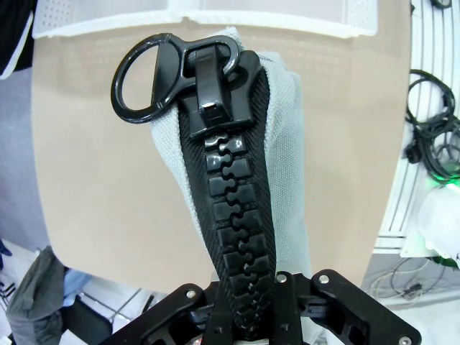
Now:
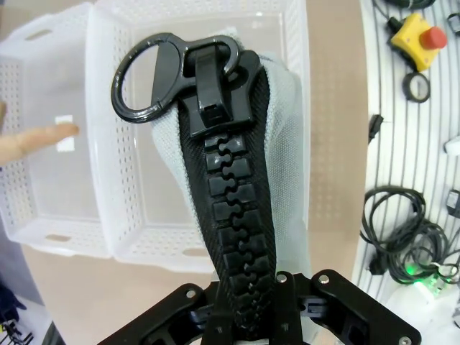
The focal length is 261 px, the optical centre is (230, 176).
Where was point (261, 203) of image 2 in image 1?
on the gripper
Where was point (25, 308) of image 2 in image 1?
[10, 254]
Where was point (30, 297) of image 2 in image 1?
[16, 241]
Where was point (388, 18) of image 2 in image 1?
out of view
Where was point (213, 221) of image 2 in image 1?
on the gripper
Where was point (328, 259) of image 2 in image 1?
[383, 84]
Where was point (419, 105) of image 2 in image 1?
[441, 13]
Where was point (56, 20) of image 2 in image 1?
out of view
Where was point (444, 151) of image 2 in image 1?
out of view
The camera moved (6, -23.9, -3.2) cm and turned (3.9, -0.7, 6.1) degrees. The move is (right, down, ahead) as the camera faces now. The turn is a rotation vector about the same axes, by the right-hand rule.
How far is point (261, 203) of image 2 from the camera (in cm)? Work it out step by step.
In image 1: it moves with the camera, so can't triangulate
Depth ~ 8.3 cm
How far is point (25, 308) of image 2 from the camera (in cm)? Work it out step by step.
In image 1: (10, 254)
Lens distortion: too large to triangulate
Depth ~ 183.2 cm
